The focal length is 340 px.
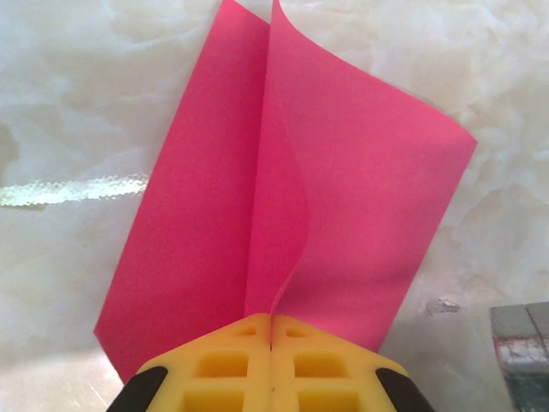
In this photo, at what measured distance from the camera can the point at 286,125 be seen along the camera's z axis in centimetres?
10.5

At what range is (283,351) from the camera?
0.069m

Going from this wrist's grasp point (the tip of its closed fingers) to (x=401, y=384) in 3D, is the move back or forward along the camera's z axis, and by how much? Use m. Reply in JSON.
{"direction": "back", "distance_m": 0.036}

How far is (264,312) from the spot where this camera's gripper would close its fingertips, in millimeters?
17

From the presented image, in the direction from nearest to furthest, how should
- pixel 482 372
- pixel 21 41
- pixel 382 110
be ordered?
pixel 21 41, pixel 382 110, pixel 482 372

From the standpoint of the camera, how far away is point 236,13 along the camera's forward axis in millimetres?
97

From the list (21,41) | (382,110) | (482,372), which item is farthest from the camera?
(482,372)

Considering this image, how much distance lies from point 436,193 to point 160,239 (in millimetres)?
95

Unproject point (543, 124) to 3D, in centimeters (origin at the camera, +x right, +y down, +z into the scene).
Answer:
(10.4, -3.2, 12.6)

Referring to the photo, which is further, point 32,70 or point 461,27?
point 461,27

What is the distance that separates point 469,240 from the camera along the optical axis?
126 millimetres

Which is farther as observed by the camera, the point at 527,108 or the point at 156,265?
the point at 527,108

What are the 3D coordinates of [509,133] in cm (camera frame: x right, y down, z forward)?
(8.9, -2.8, 12.4)

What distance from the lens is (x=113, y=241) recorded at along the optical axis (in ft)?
0.327

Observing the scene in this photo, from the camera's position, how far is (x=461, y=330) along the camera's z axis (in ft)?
0.430

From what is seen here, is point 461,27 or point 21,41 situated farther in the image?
point 461,27

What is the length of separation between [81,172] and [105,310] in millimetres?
42

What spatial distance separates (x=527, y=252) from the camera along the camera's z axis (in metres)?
0.133

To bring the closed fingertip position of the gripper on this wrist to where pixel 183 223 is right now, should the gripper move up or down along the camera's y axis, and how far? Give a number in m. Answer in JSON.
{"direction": "up", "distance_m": 0.030}

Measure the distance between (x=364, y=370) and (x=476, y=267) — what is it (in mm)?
91

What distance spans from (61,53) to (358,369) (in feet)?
0.348

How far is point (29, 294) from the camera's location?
97 millimetres

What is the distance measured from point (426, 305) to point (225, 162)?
0.301 ft

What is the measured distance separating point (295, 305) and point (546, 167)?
111mm

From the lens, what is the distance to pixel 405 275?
0.122 meters

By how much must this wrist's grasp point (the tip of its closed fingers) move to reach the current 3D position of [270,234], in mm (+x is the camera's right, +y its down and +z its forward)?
(0, -26, 15)

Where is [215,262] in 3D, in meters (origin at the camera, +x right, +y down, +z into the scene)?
(-0.017, 0.017, 0.106)
